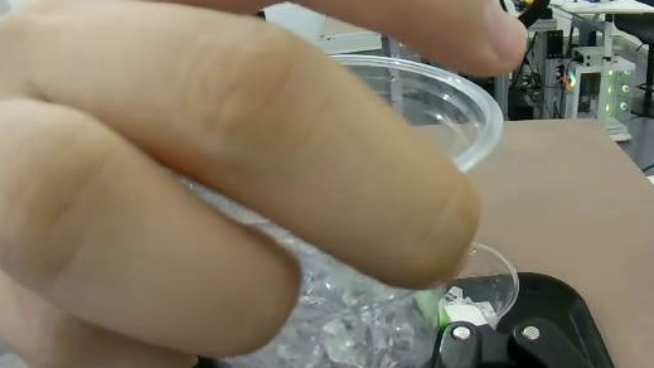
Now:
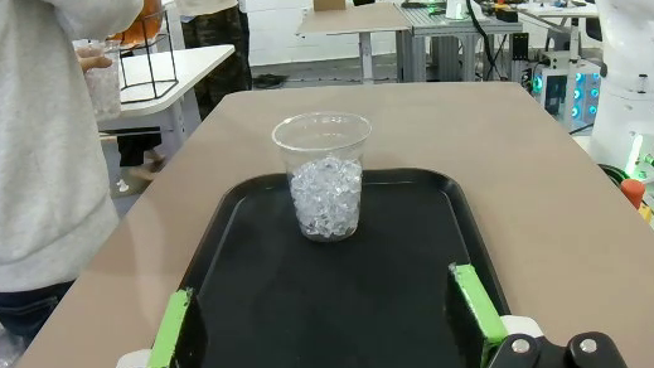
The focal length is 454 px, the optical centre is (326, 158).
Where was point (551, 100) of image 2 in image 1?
[583, 97]
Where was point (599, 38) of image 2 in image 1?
[630, 33]
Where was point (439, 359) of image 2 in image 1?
out of view
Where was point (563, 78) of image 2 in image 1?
[597, 75]
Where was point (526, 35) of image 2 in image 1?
[560, 33]
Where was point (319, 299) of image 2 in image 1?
out of view
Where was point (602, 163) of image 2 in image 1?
out of view
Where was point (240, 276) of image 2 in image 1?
out of view
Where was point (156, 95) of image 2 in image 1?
hidden
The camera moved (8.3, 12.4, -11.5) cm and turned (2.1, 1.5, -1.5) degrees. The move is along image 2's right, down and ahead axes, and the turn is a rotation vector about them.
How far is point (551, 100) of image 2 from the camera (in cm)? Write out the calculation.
Same point in image 1: (583, 97)
Lens distortion: too large to triangulate
Depth ≈ 249.6 cm
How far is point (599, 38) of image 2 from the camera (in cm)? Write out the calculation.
Same point in image 1: (630, 33)
Lens distortion: too large to triangulate
Depth ≈ 268.9 cm
